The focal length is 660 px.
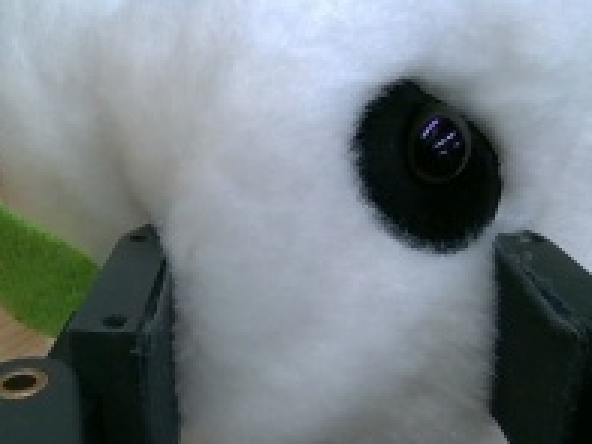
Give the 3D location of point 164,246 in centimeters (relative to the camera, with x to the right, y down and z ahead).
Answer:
(-1.8, 0.3, 8.9)

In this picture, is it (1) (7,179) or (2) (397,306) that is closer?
(2) (397,306)

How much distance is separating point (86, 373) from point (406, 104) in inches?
2.10

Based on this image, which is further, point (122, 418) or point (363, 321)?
point (363, 321)

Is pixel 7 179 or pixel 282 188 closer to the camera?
pixel 282 188

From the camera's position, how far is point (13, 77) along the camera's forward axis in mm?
111

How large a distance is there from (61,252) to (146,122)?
3.3 centimetres

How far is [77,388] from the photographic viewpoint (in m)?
0.066

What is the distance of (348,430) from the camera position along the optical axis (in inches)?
3.62

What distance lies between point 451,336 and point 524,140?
0.088 ft

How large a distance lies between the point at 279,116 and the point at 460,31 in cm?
2.7

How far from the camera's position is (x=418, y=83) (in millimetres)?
90

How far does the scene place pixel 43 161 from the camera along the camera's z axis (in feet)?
0.371

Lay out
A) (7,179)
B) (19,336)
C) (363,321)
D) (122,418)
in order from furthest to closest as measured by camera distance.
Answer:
(19,336) > (7,179) > (363,321) > (122,418)

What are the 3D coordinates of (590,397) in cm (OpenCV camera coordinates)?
(3.2, 1.9, 7.1)

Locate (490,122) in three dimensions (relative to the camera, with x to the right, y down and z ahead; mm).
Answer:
(24, -12, 85)

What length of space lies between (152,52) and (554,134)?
57 mm

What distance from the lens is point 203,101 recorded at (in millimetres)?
92

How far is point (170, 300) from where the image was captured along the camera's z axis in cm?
8.5

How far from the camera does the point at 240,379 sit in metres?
0.093

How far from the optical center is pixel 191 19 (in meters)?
0.095

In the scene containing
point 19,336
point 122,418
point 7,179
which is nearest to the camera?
point 122,418
